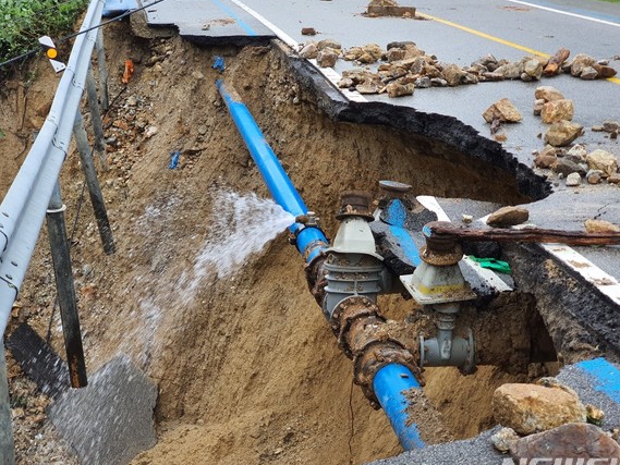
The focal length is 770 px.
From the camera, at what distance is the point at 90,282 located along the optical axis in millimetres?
7151

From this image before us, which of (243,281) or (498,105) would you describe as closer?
(498,105)

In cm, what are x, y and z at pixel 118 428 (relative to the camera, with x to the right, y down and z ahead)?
(-141, 144, 563)

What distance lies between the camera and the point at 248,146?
6356 mm

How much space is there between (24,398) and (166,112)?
3.26m

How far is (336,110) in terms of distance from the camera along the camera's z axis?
5799mm

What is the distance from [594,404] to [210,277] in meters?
4.46

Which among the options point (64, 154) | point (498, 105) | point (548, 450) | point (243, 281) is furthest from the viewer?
point (243, 281)

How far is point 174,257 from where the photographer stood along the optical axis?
6.80 m

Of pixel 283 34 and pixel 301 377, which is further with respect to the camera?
pixel 283 34

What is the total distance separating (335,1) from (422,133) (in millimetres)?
6281

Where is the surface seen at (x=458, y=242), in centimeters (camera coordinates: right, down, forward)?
(65, 4, 336)

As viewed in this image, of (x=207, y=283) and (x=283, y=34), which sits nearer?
(x=207, y=283)

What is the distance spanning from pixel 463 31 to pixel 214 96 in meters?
3.11

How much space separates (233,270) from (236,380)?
3.54 feet

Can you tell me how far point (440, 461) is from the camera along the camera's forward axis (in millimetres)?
2278

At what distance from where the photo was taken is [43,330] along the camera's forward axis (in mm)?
7103

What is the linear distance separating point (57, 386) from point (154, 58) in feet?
12.8

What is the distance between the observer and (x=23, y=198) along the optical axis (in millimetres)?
2449

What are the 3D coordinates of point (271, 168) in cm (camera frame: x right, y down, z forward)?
(-29, -49, 582)

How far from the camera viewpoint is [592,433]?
211cm

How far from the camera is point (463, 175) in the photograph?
5.70 m

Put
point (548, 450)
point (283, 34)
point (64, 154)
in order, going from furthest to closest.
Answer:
1. point (283, 34)
2. point (64, 154)
3. point (548, 450)
